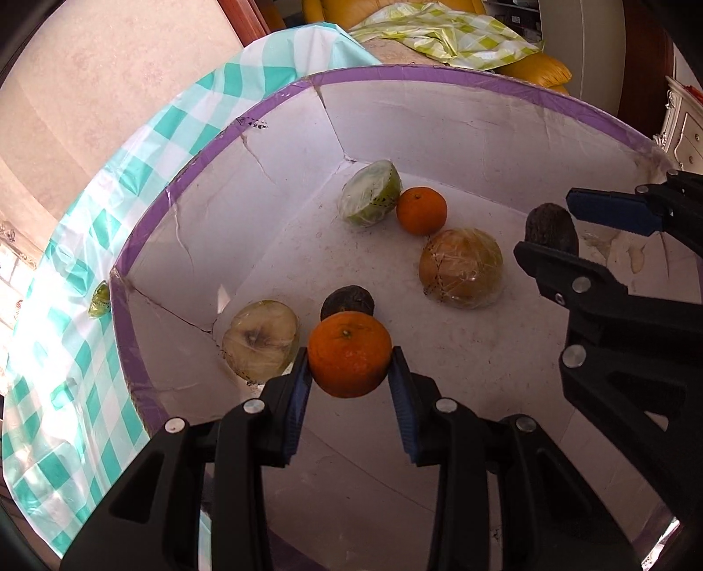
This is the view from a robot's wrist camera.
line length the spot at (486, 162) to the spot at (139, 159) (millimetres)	510
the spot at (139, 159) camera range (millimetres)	321
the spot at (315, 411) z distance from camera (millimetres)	170
